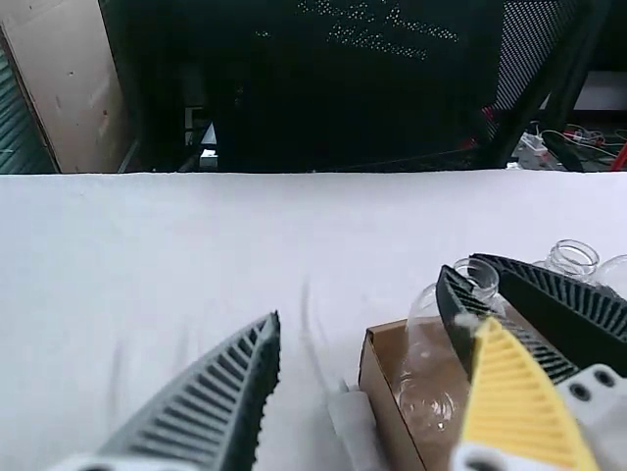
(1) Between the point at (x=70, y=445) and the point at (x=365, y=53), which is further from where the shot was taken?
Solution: the point at (x=365, y=53)
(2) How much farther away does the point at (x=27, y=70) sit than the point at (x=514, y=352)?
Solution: 69.9 cm
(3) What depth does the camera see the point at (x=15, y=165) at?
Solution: 83.1 cm
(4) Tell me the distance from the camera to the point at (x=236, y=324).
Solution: 28.7 cm
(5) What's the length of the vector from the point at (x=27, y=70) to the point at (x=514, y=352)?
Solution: 96.5 cm
